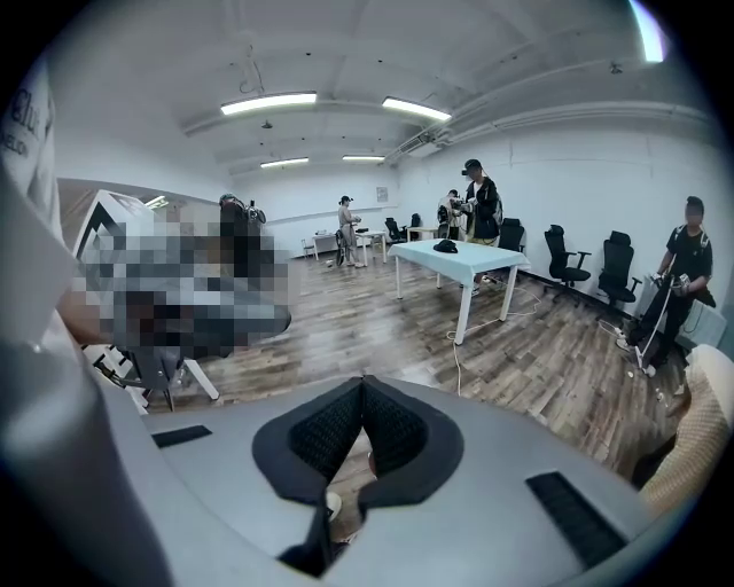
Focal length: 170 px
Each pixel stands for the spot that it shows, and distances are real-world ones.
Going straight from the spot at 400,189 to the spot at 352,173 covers 184.7 centimeters.
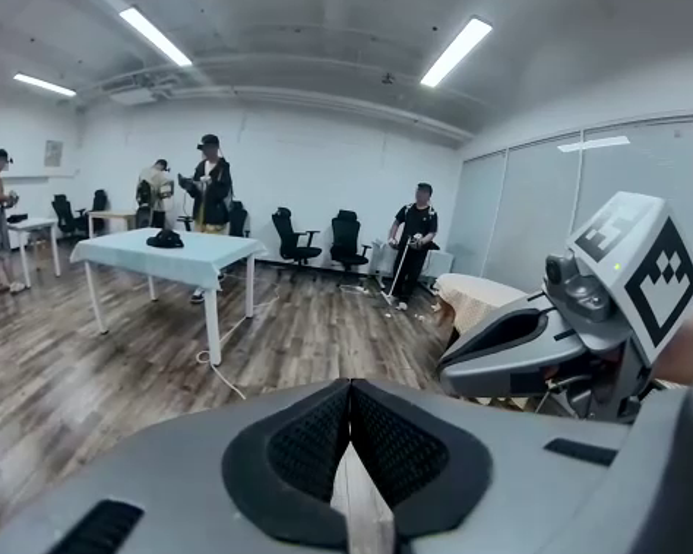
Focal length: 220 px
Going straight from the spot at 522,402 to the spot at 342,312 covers 192.3 centimeters.
